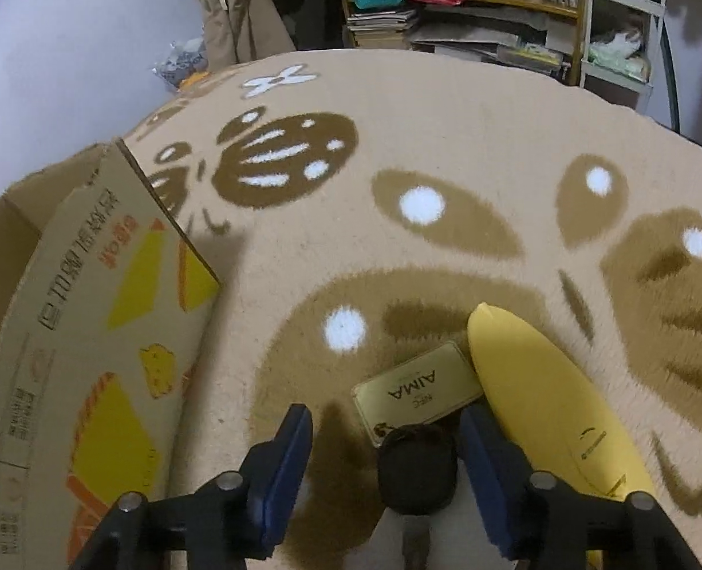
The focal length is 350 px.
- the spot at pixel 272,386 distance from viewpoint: 0.150 metres
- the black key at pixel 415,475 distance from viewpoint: 0.098 metres
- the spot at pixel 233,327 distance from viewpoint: 0.171 metres
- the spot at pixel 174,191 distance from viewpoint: 0.249 metres
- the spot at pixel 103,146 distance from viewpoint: 0.103 metres
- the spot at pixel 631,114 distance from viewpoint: 0.230 metres
